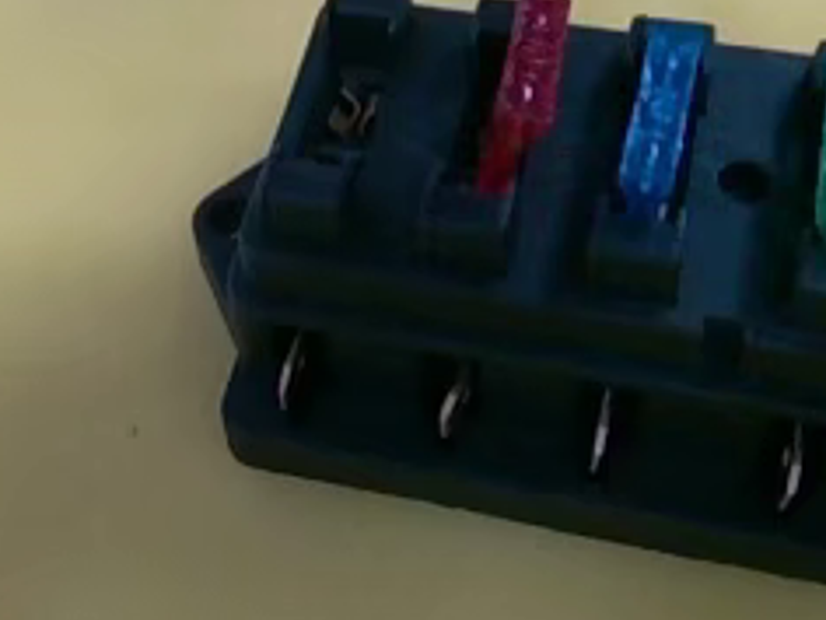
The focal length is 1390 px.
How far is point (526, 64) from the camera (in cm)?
13.2
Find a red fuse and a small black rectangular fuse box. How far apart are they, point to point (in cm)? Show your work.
Red fuse: at (519, 113), depth ≈ 13.0 cm
Small black rectangular fuse box: at (575, 348), depth ≈ 12.8 cm
Difference across the image ≈ 2.2 cm
Depth difference = 13.0 - 12.8 = 0.2 cm
Distance = sqrt(difference across the image^2 + depth difference^2) = sqrt(2.2^2 + 0.2^2) = 2.2 cm
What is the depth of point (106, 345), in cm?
15.7
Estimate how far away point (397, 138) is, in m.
0.135
